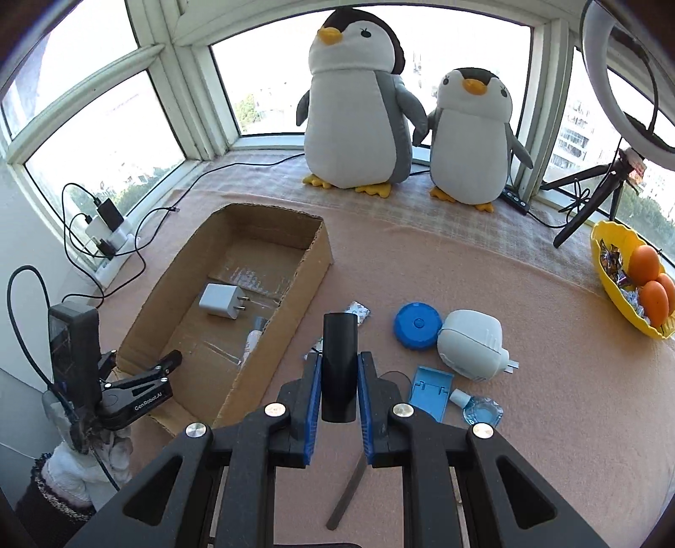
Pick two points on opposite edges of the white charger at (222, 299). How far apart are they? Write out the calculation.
Actual span ≈ 3.7 cm
Opposite edges: (218, 316), (226, 284)
Apparent span = √((226 - 218)² + (316 - 284)²) = 33 px
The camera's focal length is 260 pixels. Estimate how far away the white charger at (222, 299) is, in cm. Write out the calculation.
Depth = focal length · actual span / apparent span = 260 · 3.7 / 33 = 29.2 cm
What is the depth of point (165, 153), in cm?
48.2
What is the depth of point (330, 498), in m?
0.179
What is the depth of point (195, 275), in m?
0.307
